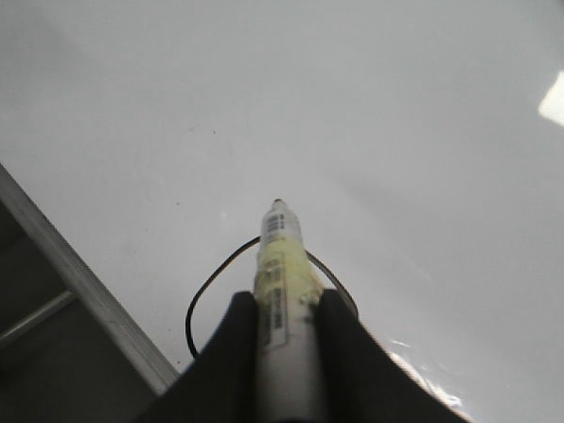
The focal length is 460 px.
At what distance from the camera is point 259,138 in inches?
11.85

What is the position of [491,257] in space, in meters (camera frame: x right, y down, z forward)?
(0.110, 0.024, 0.242)

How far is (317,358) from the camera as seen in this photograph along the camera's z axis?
0.092 meters

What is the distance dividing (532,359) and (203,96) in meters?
0.251

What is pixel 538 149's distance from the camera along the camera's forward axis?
23.9 centimetres

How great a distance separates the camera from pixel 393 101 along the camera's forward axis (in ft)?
0.887

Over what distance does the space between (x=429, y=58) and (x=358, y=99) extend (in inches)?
1.80

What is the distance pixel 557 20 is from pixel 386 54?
89mm

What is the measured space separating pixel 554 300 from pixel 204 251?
202 millimetres

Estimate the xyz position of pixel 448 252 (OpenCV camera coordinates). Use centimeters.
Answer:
(9.0, 2.2, 25.1)

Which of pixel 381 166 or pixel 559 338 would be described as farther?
pixel 381 166

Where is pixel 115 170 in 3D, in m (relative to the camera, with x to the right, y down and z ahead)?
(-0.122, -0.030, 0.343)

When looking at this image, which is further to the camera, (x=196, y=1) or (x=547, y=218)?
(x=196, y=1)

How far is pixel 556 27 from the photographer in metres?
0.241

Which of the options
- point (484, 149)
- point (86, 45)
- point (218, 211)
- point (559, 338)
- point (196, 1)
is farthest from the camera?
point (86, 45)

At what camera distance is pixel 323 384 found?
86 mm

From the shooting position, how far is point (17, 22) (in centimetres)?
41.0

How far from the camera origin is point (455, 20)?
0.856ft

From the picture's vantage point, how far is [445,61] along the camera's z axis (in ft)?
0.857

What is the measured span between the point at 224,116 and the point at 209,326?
0.455ft

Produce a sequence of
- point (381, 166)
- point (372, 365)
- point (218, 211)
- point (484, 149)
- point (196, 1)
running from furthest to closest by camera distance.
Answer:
1. point (196, 1)
2. point (218, 211)
3. point (381, 166)
4. point (484, 149)
5. point (372, 365)

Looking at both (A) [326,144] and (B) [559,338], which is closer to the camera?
(B) [559,338]

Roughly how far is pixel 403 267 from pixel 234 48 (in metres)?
0.183
